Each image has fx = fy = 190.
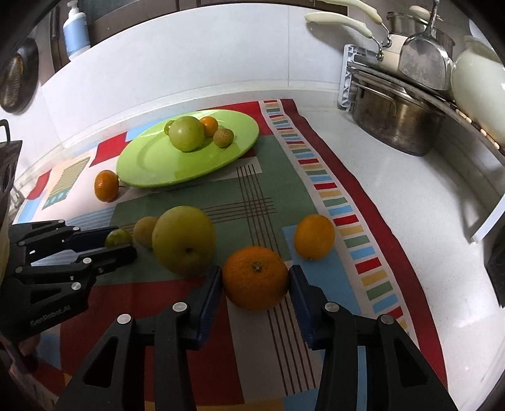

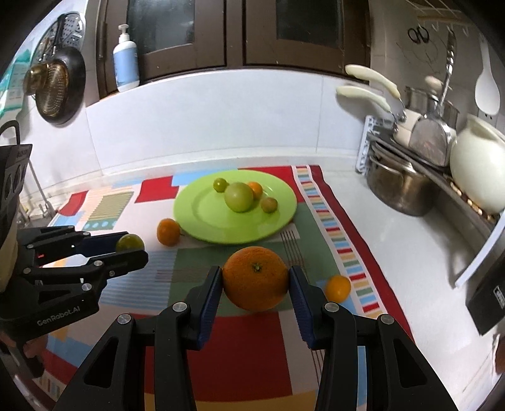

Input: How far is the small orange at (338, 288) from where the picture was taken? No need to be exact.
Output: 20 cm
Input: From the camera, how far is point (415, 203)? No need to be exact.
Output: 31 cm
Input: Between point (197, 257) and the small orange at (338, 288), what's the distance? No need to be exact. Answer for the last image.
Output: 19 cm
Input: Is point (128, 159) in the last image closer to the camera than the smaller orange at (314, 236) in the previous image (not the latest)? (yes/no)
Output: no
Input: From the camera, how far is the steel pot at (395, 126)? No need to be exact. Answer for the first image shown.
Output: 24 cm
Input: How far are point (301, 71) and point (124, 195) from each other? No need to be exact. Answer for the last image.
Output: 51 cm
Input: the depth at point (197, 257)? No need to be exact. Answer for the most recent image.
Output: 27 cm
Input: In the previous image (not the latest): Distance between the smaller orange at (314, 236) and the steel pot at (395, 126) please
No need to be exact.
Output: 28 cm
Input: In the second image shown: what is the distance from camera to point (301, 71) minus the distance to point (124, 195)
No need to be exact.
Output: -6 cm
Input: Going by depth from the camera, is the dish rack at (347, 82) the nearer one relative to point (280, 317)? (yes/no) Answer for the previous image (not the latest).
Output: no
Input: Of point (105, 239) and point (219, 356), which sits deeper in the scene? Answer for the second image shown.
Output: point (219, 356)
